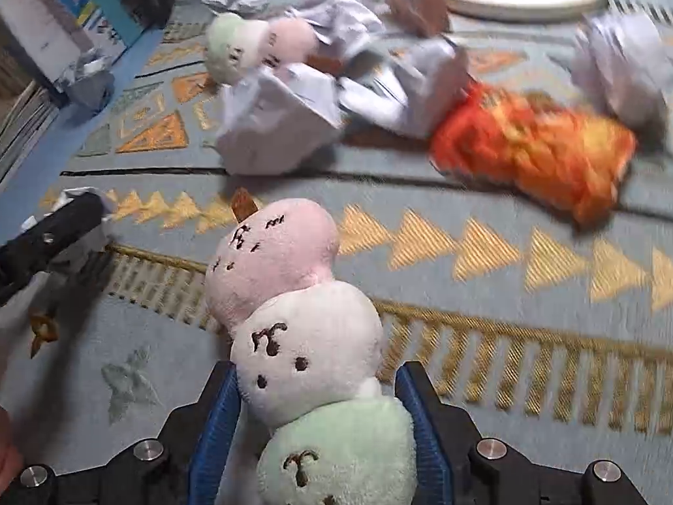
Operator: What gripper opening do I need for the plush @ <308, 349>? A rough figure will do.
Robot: Around 4 centimetres
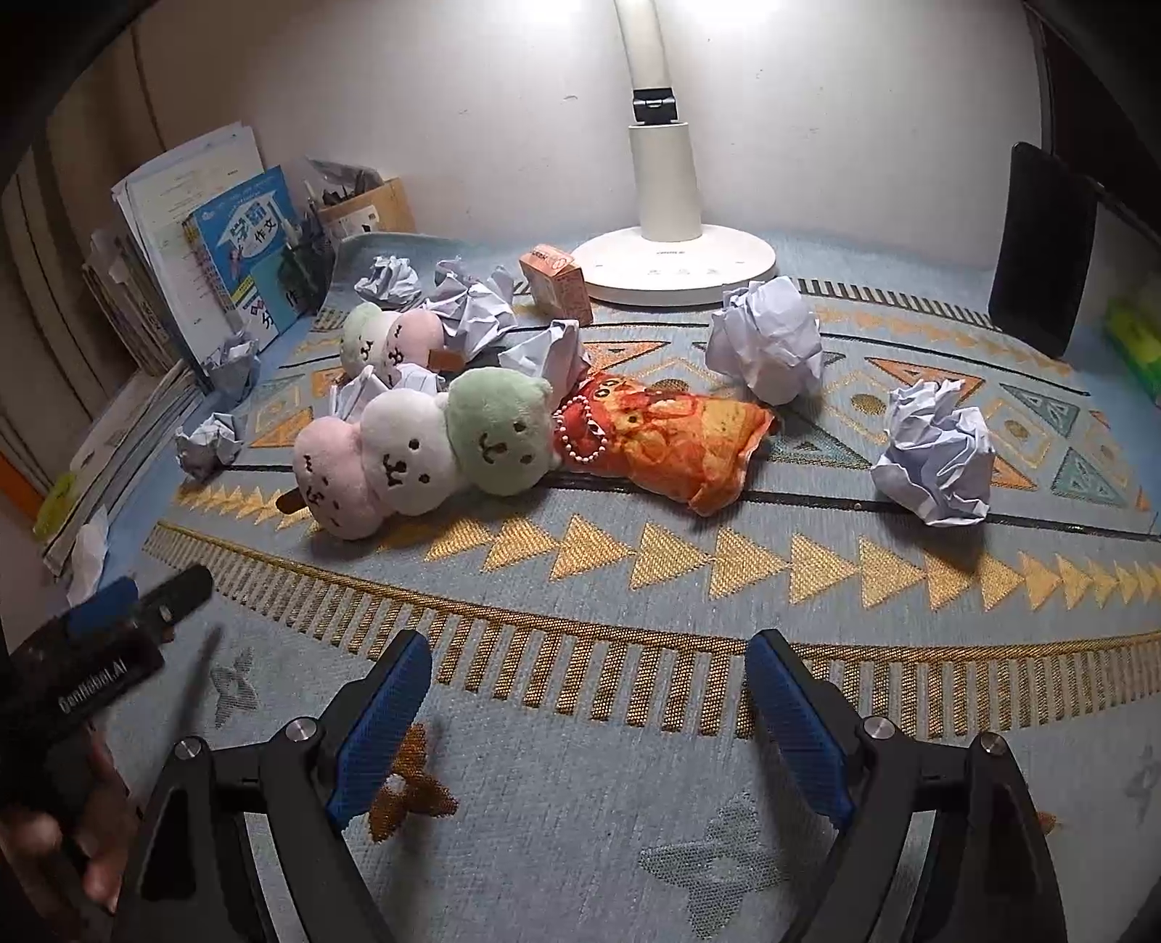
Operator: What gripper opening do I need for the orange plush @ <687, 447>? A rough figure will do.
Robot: Around 4 centimetres
